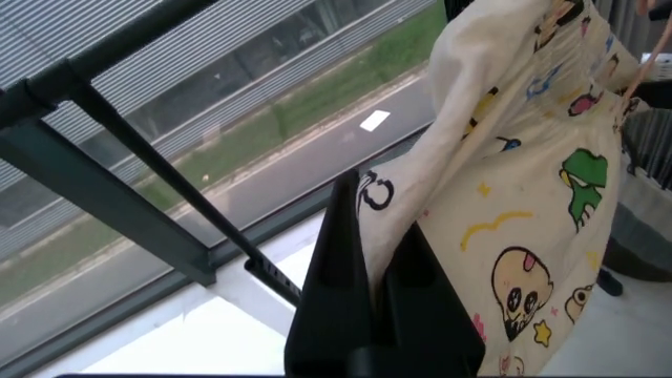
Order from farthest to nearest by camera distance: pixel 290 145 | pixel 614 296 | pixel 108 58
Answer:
pixel 290 145
pixel 614 296
pixel 108 58

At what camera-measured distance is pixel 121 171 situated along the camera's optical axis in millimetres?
1233

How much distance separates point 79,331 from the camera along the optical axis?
1.639 meters

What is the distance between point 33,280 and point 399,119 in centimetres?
168.6

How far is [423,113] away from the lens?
153.2 centimetres

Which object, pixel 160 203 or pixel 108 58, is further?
pixel 160 203

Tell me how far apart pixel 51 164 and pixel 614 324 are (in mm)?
1747

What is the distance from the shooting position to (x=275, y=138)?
1.359 m

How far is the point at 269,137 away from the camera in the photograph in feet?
4.412

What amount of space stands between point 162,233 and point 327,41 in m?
0.984

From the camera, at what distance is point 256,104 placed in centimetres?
124.5

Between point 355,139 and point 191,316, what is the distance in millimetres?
1071

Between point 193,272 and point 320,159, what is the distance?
0.744 meters

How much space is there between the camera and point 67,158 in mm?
1088

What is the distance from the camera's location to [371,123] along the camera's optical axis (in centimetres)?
146.2

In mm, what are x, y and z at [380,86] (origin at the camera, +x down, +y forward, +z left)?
(-422, 1370, -198)

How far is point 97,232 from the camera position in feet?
4.421

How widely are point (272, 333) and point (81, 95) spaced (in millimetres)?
1168

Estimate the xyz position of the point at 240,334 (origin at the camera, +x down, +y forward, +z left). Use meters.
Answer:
(0.573, 1.364, 0.362)

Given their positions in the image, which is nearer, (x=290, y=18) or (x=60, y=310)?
(x=290, y=18)

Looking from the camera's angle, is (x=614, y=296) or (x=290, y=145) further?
(x=290, y=145)

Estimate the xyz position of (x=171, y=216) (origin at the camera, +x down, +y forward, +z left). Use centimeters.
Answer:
(10.8, 144.1, 67.6)

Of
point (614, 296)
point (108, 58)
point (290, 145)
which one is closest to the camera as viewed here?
point (108, 58)
